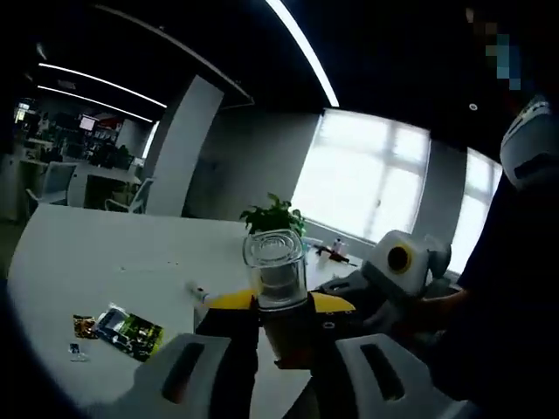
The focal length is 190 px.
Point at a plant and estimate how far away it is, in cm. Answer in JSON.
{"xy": [276, 217], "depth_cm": 109.0}
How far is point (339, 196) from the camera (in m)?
2.49
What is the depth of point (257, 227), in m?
1.11
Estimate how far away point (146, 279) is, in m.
0.43
